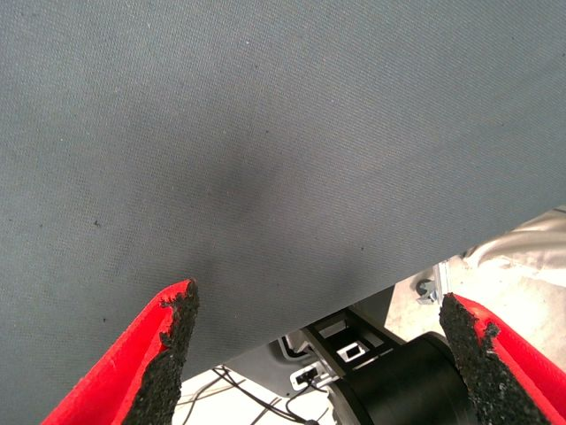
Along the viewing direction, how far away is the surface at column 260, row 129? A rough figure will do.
Somewhere near 0.13 m.
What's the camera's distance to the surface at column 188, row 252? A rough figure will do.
It's about 0.14 m away.
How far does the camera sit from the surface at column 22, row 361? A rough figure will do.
It's 0.13 m away.
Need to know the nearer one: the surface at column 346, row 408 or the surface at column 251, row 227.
Closer: the surface at column 251, row 227
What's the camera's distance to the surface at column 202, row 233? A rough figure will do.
Approximately 0.14 m.
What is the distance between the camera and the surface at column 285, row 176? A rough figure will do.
Depth: 0.14 m.
